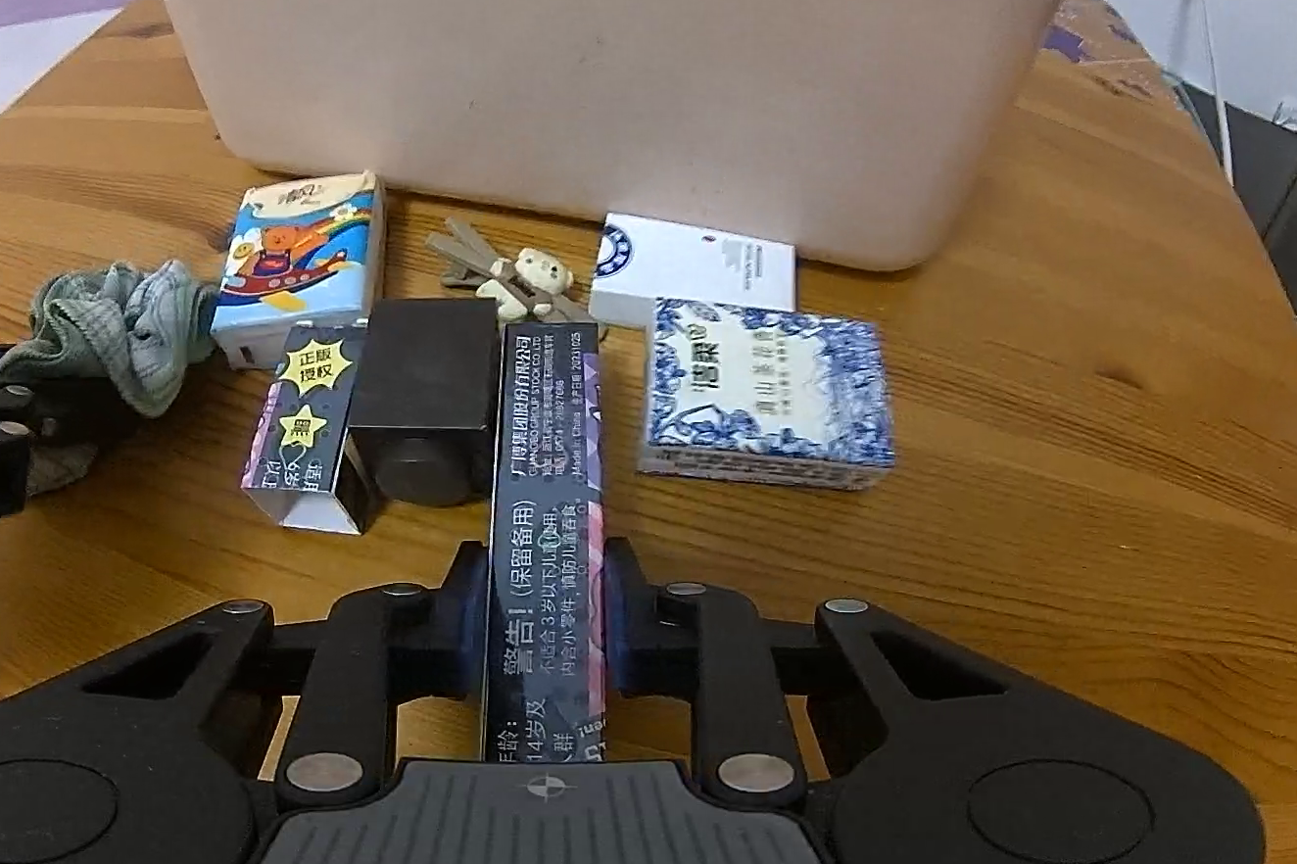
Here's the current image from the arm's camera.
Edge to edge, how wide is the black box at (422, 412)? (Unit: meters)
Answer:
Approximately 0.034 meters.
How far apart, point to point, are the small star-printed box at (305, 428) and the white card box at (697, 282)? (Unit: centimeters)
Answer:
Approximately 11.7 centimeters.
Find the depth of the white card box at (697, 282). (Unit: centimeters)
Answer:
Approximately 20.9 centimeters.
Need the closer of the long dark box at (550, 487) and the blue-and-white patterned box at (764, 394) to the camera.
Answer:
The long dark box.
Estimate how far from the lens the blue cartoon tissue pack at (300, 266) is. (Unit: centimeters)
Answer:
Approximately 20.4 centimeters.
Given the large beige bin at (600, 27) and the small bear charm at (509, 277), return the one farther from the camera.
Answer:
The small bear charm.
